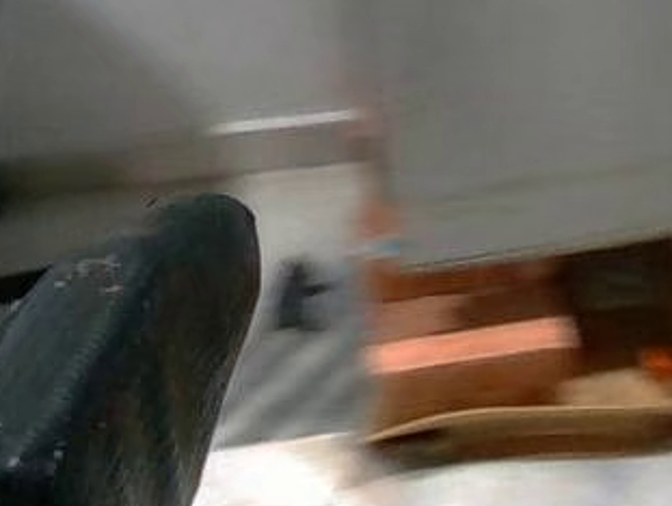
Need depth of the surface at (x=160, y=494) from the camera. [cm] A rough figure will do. About 8 cm.
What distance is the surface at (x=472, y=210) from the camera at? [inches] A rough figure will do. About 31 in.
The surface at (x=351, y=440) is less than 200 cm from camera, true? Yep
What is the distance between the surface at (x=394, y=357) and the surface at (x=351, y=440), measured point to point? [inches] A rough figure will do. Straight line: 5 in.
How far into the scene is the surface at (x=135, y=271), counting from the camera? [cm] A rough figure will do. 8 cm, roughly.
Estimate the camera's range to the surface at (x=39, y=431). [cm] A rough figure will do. Looks like 6 cm.
